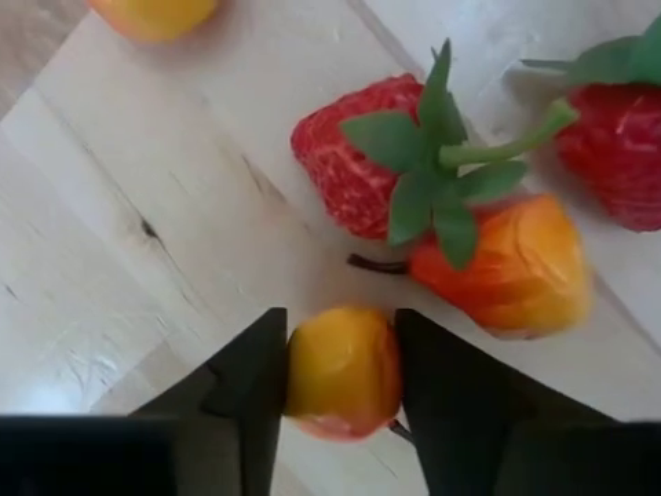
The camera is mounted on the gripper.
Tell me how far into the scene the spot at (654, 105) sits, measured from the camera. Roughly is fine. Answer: Approx. 8 centimeters.
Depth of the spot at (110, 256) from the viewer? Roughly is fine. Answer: Approx. 12 centimeters.
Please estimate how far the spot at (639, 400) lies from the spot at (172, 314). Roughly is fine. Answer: Approx. 12 centimeters.
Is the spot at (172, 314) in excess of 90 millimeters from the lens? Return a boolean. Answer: True
